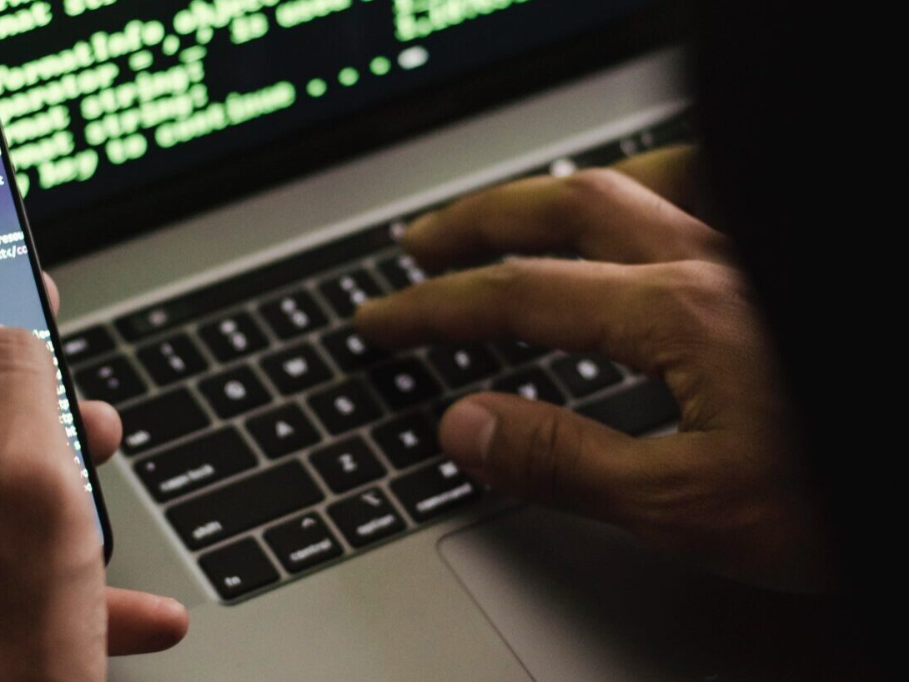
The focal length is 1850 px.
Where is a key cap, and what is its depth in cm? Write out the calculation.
Position in the image: (243, 505)
Edges: (175, 529), (313, 481)
Size in the image = √((313 − 175)² + (529 − 481)²) = 146 px
Physical size ≈ 4.0 cm
Distance from the camera = focal length × physical size ÷ size in the image = 1850 × 4.0 ÷ 146 = 50.7 cm
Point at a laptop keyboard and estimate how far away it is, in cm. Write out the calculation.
Position in the image: (323, 403)
Edges: (127, 454), (656, 382)
Size in the image = √((656 − 127)² + (454 − 382)²) = 534 px
Physical size ≈ 15.5 cm
Distance from the camera = focal length × physical size ÷ size in the image = 1850 × 15.5 ÷ 534 = 53.7 cm
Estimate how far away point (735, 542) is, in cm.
48.0
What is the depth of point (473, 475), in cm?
51.6
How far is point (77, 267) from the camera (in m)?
0.568
